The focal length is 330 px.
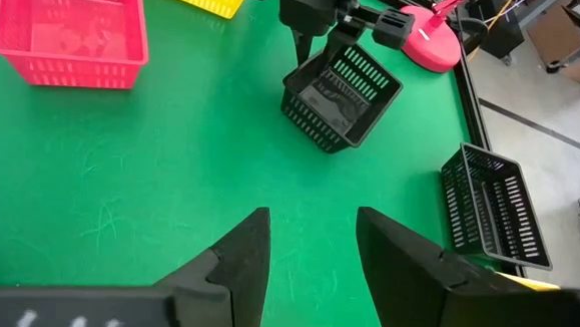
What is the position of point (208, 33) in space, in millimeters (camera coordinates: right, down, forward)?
(-103, -165, 410)

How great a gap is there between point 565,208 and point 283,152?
244.8 cm

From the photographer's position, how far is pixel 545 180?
2.11m

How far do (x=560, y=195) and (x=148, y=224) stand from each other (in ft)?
8.56

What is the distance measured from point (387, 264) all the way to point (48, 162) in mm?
300

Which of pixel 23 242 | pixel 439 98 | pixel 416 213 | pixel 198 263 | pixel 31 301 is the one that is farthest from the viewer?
pixel 439 98

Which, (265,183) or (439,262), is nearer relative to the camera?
(439,262)

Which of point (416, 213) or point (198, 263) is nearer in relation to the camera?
point (198, 263)

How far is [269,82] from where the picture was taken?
0.41m

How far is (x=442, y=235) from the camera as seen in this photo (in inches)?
16.55

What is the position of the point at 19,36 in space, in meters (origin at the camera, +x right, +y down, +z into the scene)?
(-0.244, -0.114, 0.285)

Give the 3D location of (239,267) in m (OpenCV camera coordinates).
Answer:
(-0.010, 0.021, 0.065)

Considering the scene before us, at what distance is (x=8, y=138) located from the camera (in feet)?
0.88

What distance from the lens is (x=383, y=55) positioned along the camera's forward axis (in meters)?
0.54

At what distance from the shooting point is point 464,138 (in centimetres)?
53.1

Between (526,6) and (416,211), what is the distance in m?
3.02

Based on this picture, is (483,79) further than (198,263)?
Yes

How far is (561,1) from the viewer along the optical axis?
111.00 inches

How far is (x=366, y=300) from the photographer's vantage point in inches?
13.31

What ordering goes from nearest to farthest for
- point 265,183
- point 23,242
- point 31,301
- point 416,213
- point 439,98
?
point 31,301 → point 23,242 → point 265,183 → point 416,213 → point 439,98

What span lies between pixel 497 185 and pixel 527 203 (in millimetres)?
48

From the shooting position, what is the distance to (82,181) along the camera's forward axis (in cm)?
27.7

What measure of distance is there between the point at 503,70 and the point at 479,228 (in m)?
2.66
